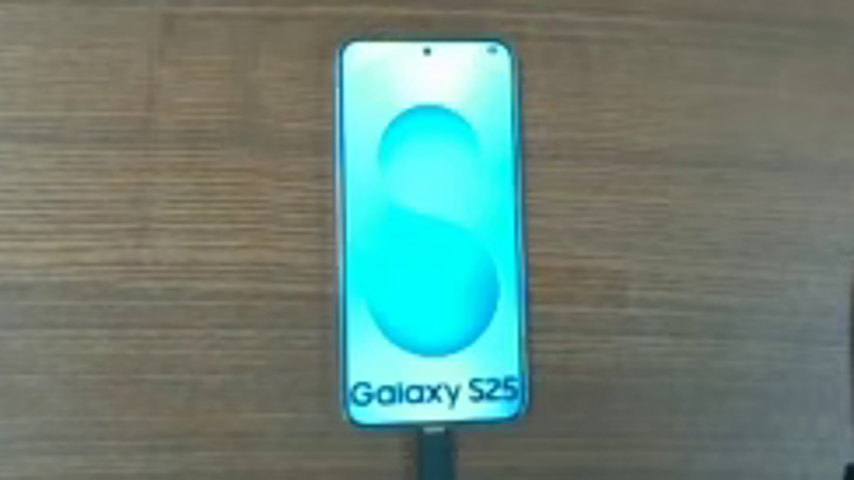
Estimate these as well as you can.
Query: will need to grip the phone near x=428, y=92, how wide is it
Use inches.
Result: Around 2.8in
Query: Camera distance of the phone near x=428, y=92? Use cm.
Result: Around 43.7cm
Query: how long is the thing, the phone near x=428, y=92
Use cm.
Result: Around 14.4cm
